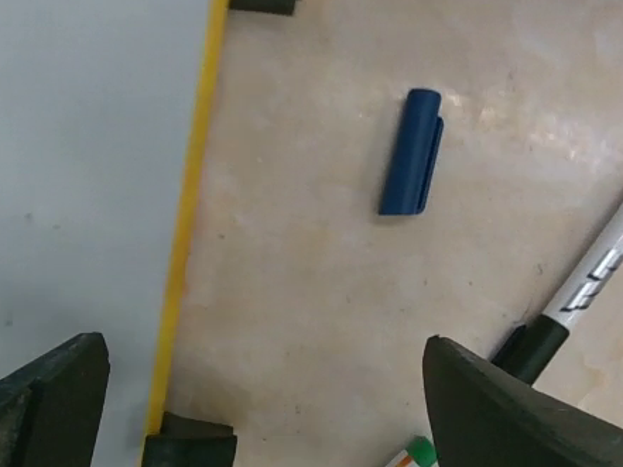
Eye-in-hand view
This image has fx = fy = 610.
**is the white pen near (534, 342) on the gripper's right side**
Yes

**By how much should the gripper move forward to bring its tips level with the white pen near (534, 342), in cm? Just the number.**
2.6

